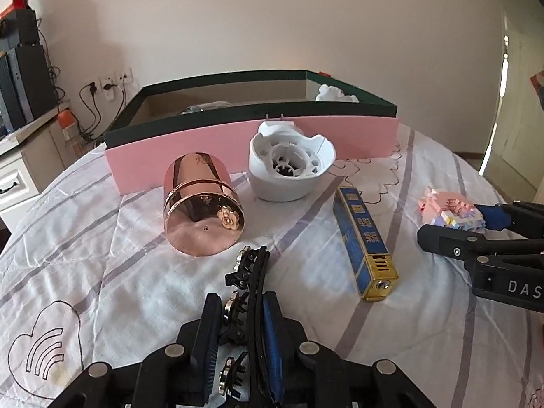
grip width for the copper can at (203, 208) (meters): 0.041
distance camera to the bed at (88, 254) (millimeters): 151
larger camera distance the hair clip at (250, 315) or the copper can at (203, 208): copper can
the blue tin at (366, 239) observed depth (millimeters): 123
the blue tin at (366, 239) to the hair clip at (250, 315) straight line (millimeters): 73
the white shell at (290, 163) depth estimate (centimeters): 16.9
